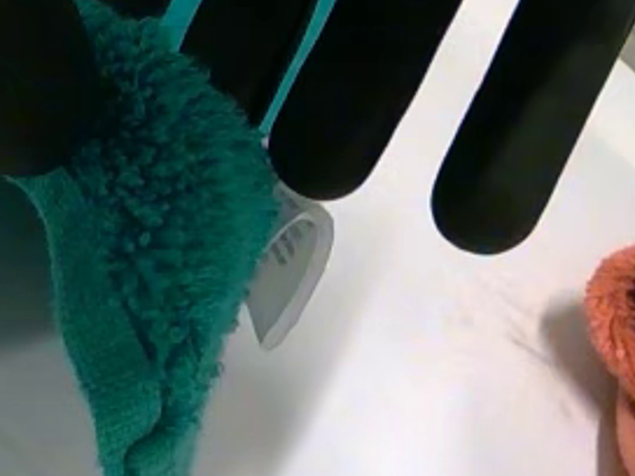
depth of the surface at column 87, row 470
(A) 16.4 cm
(B) 10.1 cm
Answer: A
Which of the surface at column 215, row 404 and the surface at column 1, row 360 is at the front, depth-wise?
(A) the surface at column 215, row 404
(B) the surface at column 1, row 360
Answer: B
Guess how far the surface at column 421, row 290 is from the lens.
(A) 27.3 cm
(B) 13.5 cm
Answer: A
Say the depth of the surface at column 633, row 451.
(A) 41.1 cm
(B) 16.3 cm
(C) 25.9 cm
Answer: C
Compare the depth of the surface at column 267, row 456 and the surface at column 412, row 348; which is closer to the camera?
(A) the surface at column 412, row 348
(B) the surface at column 267, row 456
Answer: B
